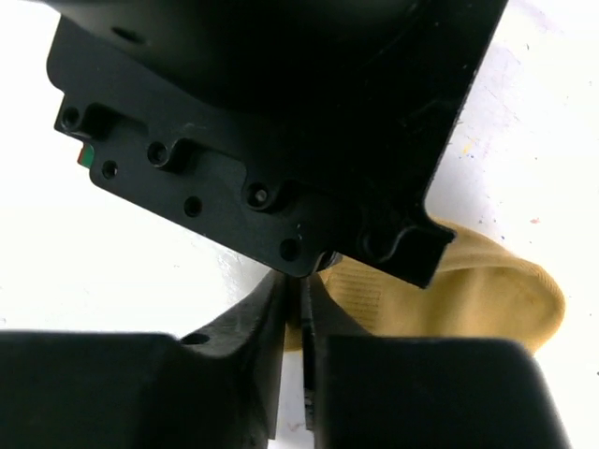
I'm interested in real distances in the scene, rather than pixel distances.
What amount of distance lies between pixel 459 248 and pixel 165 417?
0.486 ft

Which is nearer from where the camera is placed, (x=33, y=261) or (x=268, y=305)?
(x=268, y=305)

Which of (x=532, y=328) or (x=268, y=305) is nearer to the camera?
(x=268, y=305)

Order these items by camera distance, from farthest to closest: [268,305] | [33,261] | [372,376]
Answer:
[33,261] > [268,305] > [372,376]

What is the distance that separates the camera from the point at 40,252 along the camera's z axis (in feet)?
0.52

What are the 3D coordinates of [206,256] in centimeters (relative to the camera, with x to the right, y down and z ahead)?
(-4.5, 1.5, 16.3)

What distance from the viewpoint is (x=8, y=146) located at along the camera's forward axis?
161 mm

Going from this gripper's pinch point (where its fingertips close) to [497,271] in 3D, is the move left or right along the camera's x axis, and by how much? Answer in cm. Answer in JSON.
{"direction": "right", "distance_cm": 8.9}

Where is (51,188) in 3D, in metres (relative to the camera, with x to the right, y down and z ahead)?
(-0.113, -0.015, 0.161)

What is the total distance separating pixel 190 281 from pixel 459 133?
141mm

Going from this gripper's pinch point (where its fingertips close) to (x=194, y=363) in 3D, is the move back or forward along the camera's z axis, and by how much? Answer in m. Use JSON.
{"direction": "back", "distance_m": 0.112}

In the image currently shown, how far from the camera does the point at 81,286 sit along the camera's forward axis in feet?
0.52

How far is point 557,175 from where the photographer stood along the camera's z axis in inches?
6.87

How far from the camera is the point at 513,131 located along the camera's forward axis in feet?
0.57

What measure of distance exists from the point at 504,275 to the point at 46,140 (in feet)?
0.69

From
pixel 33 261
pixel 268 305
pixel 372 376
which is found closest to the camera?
pixel 372 376

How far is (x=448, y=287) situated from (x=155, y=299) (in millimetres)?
129

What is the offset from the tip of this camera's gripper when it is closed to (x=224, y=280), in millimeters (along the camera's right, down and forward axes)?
(-31, 7, 14)

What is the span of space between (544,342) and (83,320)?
20.4cm

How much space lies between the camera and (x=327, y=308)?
93 millimetres

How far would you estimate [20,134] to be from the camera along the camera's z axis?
16.2 centimetres

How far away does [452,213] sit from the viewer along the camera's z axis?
6.73 inches

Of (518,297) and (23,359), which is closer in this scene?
(23,359)

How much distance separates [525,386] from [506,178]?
0.539 ft

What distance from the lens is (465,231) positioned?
0.17 metres

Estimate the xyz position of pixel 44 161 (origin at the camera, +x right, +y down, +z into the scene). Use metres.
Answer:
(-0.117, -0.027, 0.162)

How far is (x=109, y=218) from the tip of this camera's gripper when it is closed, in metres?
0.09
